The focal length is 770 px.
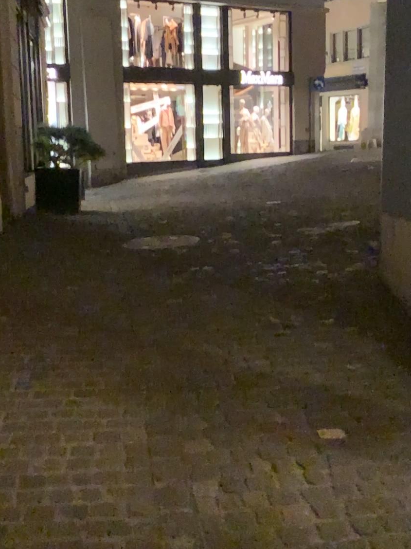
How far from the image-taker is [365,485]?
273 cm

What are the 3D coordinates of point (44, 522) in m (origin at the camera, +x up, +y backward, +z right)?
(-0.79, -2.55, -0.52)

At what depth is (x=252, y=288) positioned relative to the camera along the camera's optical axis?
501cm

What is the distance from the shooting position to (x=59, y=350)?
4.01 m

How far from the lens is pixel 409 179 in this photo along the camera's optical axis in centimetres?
451

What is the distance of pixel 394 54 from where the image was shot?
450cm

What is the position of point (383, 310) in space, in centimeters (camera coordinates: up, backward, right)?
(-21, -453, 104)

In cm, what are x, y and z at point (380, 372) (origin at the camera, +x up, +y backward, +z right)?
(-46, -369, 83)

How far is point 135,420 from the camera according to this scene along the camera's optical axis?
129 inches

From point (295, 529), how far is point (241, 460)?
47 cm

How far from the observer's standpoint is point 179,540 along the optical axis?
2.47 metres

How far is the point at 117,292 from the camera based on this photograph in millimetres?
4996

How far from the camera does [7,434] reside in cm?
311
